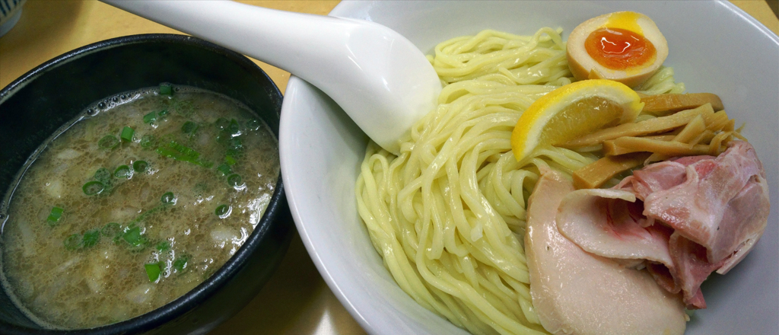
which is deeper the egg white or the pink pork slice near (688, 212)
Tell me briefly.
The more distant is the egg white.
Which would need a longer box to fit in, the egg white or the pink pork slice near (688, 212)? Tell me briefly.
That would be the pink pork slice.
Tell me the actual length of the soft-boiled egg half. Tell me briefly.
50 mm end to end.
